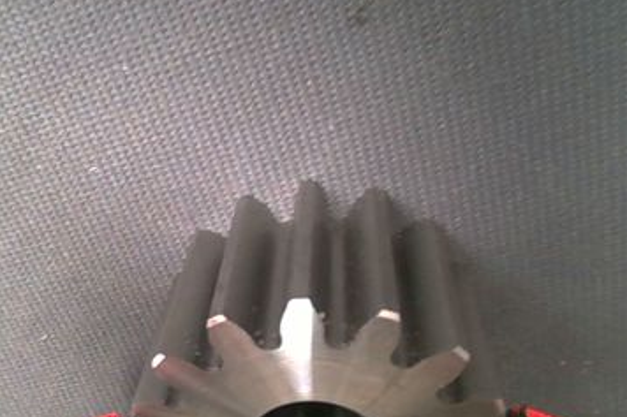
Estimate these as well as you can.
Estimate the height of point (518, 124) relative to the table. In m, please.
It's 0.000 metres up.
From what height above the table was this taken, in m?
The camera is at 0.074 metres.
